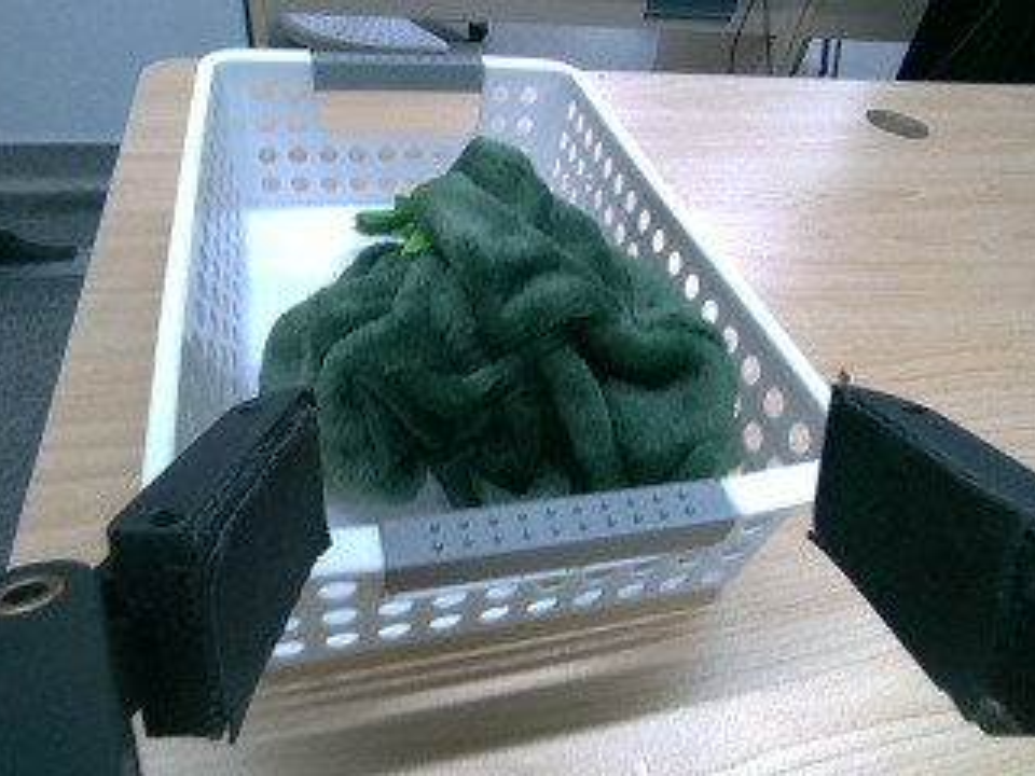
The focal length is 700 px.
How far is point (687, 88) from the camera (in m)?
0.541
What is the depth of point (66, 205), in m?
1.335
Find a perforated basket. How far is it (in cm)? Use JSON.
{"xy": [428, 573], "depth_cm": 14.6}
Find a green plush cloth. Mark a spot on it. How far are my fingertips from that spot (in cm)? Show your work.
Where the fingertips would meet: pixel (558, 434), depth ≈ 11.4 cm
Green plush cloth: pixel (515, 366), depth ≈ 20.7 cm
Ahead = object depth - fingertip depth = 20.7 - 11.4 = 9.3 cm
Right of the fingertips ≈ -0.5 cm
Down from the fingertips ≈ -1.4 cm
Total distance = √(ahead² + right² + down²) = √(9.3² + (-0.5)² + (-1.4)²) = 9.4 cm
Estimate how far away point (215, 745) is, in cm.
18.1
